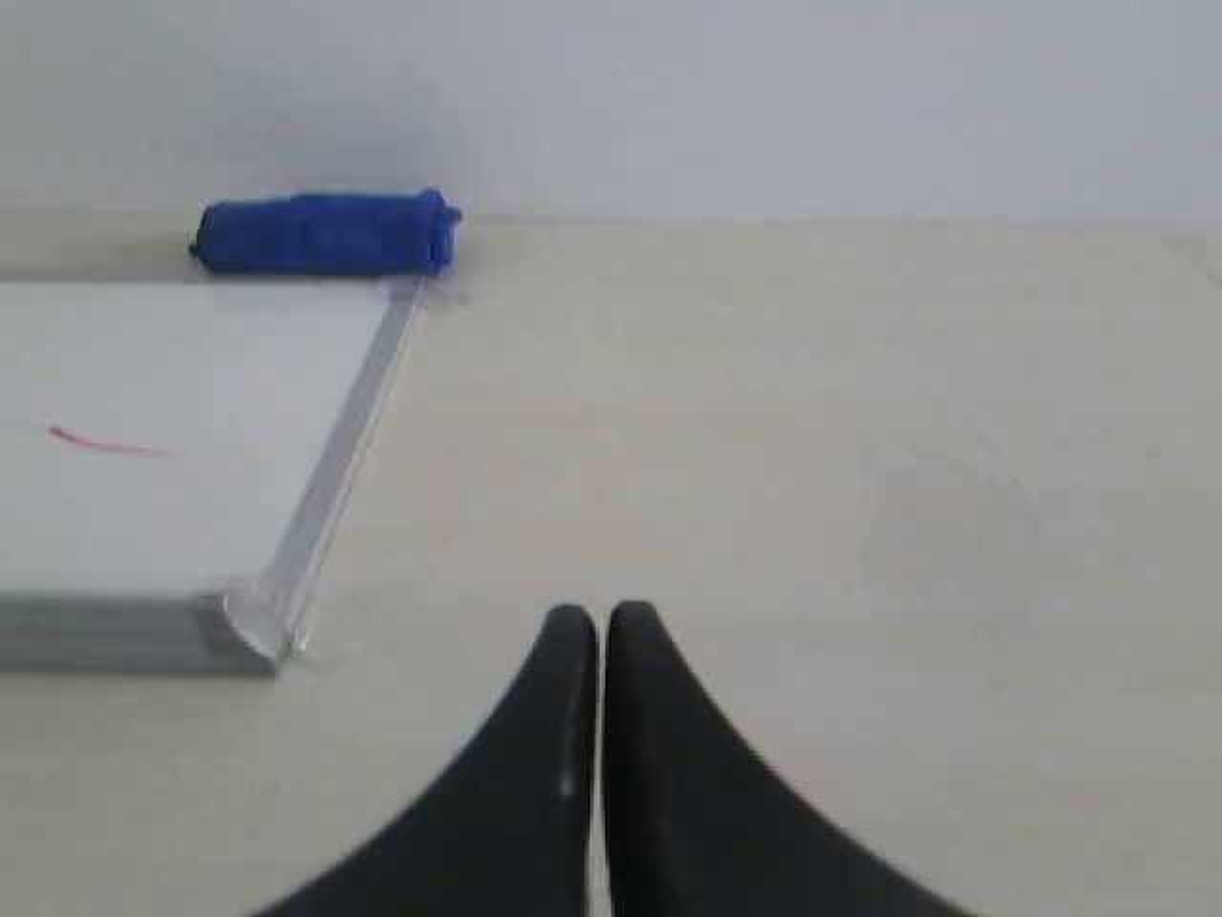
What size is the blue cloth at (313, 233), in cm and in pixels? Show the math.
Physical size ≈ 15.4 cm
Endpoints: (197, 233), (453, 233)
Size in pixels = 453 − 197 = 256 px
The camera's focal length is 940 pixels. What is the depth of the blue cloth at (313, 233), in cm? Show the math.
Depth = focal length × physical size ÷ size in pixels = 940 × 15.4 ÷ 256 = 56.5 cm
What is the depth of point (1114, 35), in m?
0.576
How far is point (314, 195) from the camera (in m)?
0.605
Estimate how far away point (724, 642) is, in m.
0.352
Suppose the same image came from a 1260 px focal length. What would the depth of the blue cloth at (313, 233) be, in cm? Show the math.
Depth = focal length × physical size ÷ size in pixels = 1260 × 15.4 ÷ 256 = 75.8 cm
